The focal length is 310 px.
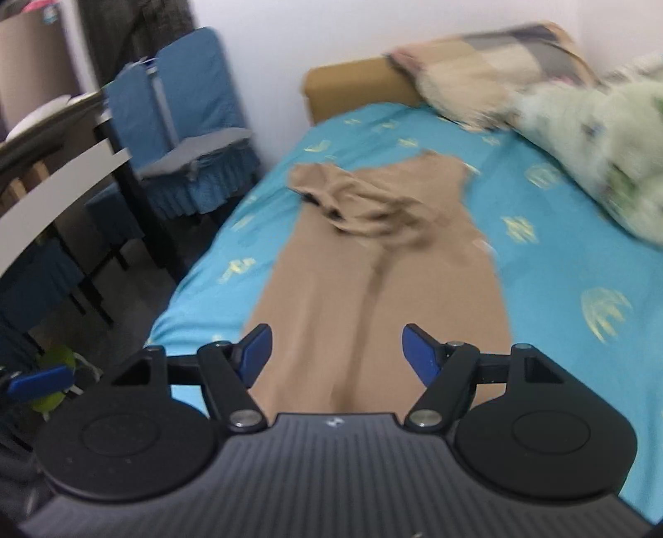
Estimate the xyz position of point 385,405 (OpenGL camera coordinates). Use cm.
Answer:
(3.6, -11.2, -20.8)

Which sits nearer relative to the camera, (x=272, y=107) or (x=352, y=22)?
(x=352, y=22)

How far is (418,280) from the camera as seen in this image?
30.7 centimetres

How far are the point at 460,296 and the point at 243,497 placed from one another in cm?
27.1

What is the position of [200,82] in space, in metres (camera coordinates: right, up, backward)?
(-0.584, 0.741, -1.077)

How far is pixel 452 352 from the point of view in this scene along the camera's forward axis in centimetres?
9.0

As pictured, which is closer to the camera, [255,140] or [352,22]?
[352,22]

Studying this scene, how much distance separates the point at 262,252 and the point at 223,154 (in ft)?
2.544

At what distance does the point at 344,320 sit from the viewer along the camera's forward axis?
28.5 cm

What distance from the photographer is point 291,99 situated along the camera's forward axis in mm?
1130

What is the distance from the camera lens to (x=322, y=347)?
0.266m

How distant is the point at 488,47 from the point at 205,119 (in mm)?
1148

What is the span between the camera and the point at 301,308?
0.314 meters

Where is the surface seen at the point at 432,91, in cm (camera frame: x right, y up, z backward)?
(26.5, 45.3, -73.6)

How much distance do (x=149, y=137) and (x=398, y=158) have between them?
129.1cm

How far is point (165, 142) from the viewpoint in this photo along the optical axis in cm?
127.5

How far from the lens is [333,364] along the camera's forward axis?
248 mm

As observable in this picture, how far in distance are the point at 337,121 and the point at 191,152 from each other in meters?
0.527

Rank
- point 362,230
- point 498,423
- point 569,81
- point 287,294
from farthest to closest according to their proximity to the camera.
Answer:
point 569,81 → point 362,230 → point 287,294 → point 498,423

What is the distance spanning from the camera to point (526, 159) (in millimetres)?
535

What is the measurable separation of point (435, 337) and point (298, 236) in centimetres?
24.5

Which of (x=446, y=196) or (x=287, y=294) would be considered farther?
(x=446, y=196)

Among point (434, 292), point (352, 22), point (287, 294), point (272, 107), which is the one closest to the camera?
point (434, 292)
